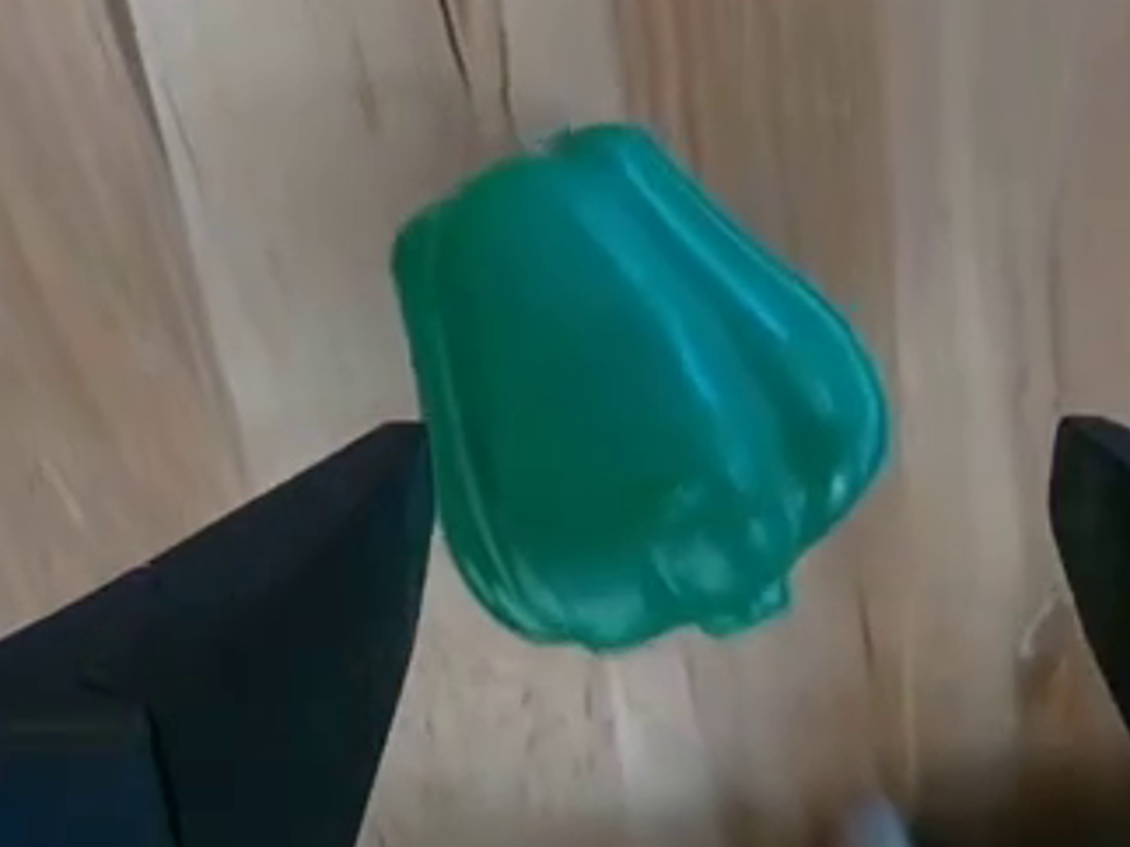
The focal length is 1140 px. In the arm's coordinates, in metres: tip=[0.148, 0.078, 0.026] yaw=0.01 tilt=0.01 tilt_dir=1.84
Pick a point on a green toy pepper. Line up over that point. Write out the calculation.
Green toy pepper: pixel (634, 383)
Spot straight below the gripper: (759, 467)
Gap right in the picture: about -0.012 m
Gap up in the picture: about 0.008 m
Picture right, in the arm's axes = (cos(yaw), sin(yaw)) = (cos(0.01), sin(0.01)) = (1.000, 0.010)
Picture up, in the arm's axes = (-sin(yaw), cos(yaw)) = (-0.010, 1.000)
Move = gap right * picture right + gap up * picture up = -0.012 * (1.000, 0.010) + 0.008 * (-0.010, 1.000) = (-0.012, 0.008) m
Target = tip + move = (0.148, 0.078) + (-0.012, 0.008) = (0.136, 0.086) m
Length of the move = sqrt((-0.012)^2 + 0.008^2) = 0.014 m
Lined up before moving (within 0.02 m)? 0.014 < 0.02, so yes
